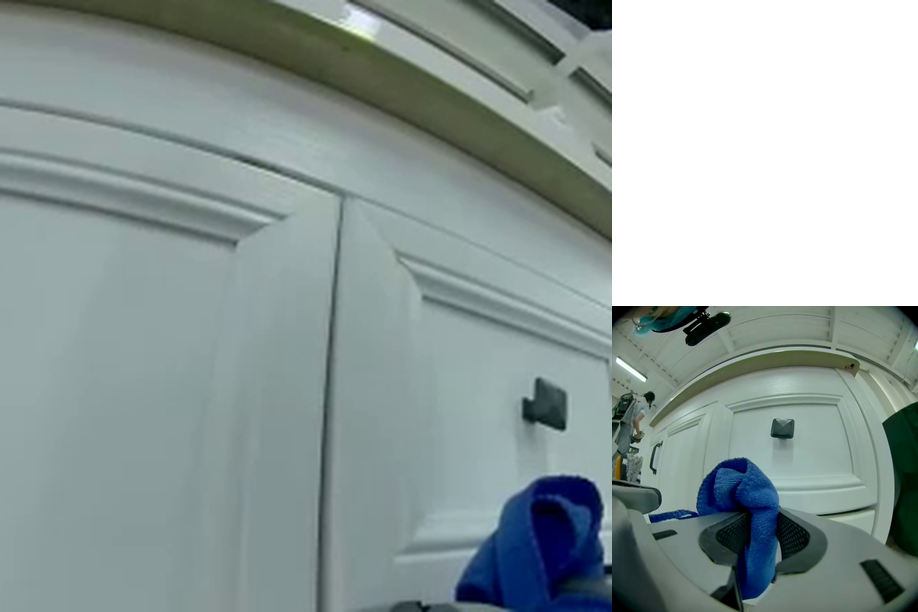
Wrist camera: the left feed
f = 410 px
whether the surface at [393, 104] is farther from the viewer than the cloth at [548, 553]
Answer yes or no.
yes

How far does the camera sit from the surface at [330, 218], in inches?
9.4 in

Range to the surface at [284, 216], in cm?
23.0 cm

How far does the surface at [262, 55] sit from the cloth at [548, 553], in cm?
33.6 cm

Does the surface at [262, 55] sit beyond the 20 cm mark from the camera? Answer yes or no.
yes

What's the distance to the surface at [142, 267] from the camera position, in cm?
20.1 cm

